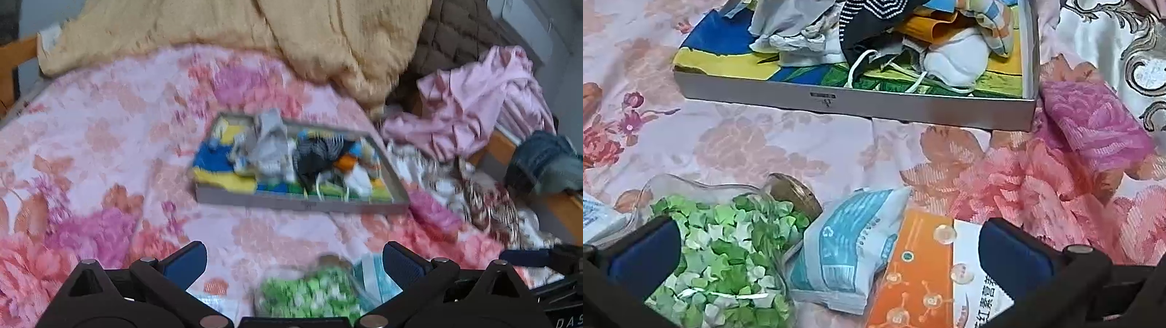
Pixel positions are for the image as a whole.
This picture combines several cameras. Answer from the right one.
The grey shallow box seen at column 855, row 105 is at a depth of 416mm.
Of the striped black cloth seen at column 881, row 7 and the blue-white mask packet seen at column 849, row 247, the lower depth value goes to the blue-white mask packet.
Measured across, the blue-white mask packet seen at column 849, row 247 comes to 53mm.
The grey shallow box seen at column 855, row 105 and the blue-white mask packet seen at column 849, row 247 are 170mm apart.
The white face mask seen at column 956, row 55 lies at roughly 441mm from the camera.
